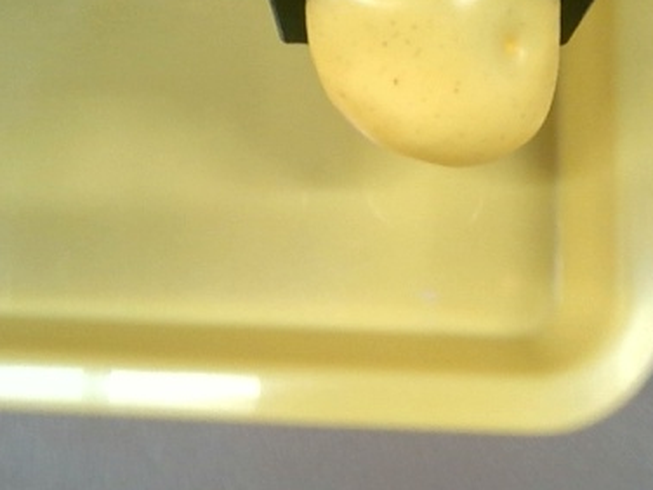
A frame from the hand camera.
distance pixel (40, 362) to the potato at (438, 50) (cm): 14.2
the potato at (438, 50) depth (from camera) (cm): 13.8
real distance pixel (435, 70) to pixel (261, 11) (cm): 10.1
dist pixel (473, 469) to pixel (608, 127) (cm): 11.0
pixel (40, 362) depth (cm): 20.0
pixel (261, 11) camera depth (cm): 22.2
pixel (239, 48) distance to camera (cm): 22.2
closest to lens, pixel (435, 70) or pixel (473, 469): pixel (435, 70)
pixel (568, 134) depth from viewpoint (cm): 20.3
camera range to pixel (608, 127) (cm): 19.6
